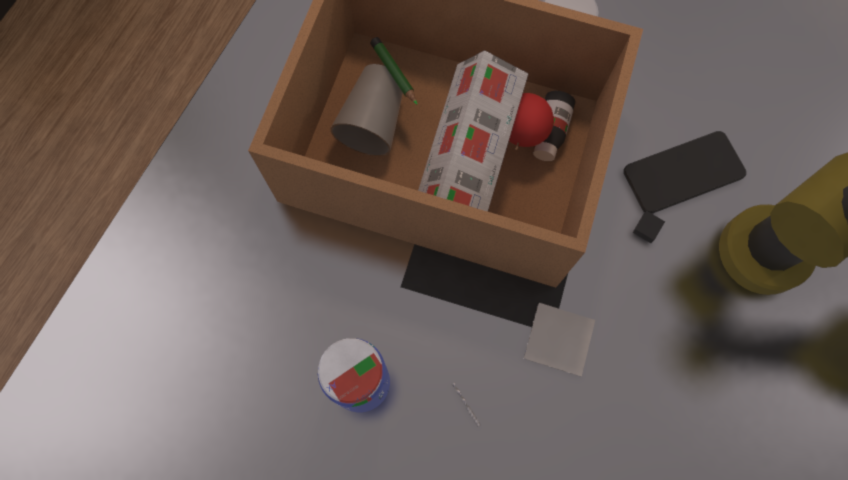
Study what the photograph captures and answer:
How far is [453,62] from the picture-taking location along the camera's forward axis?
1.02 meters

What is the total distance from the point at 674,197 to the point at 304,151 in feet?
1.70

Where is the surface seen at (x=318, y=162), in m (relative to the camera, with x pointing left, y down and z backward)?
(0.121, -0.089, -0.787)

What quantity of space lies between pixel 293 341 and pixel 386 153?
0.928 ft

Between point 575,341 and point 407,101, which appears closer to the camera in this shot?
point 575,341

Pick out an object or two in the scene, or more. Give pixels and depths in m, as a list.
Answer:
- phone [684, 172]: 0.961 m
- marker [393, 69]: 0.914 m

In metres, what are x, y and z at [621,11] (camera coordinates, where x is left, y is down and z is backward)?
(-0.302, -0.349, -1.047)

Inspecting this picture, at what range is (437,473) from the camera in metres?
0.85

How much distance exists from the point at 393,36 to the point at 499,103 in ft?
0.79

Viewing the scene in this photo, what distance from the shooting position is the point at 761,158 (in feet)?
3.20

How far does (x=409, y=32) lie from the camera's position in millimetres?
983

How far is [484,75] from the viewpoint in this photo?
84.7 cm

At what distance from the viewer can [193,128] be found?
0.98 meters

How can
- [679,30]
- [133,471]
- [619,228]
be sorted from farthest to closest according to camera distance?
[679,30], [619,228], [133,471]

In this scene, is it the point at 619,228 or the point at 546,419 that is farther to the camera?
the point at 619,228

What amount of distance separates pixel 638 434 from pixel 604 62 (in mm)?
483

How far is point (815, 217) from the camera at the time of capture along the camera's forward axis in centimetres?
72.9

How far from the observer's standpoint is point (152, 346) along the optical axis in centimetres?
89.3
